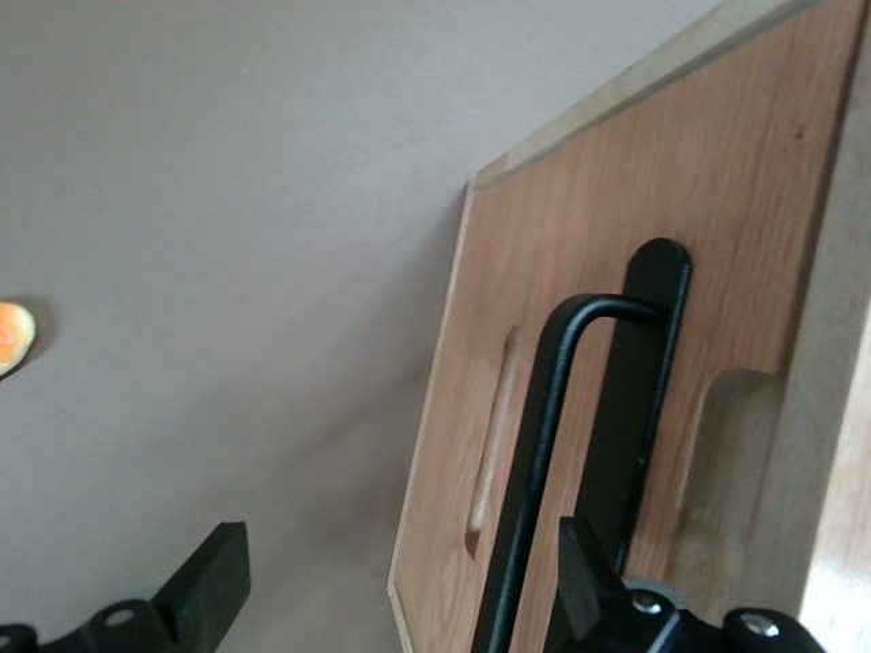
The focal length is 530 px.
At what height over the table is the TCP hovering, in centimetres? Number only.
23.9
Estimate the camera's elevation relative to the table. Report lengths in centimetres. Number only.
39.6
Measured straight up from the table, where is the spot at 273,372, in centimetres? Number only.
0.0
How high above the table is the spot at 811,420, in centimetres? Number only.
30.7
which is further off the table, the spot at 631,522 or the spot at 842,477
spot at 842,477
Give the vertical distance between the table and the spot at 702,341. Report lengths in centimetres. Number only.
27.2
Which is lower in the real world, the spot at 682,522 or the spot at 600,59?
spot at 600,59
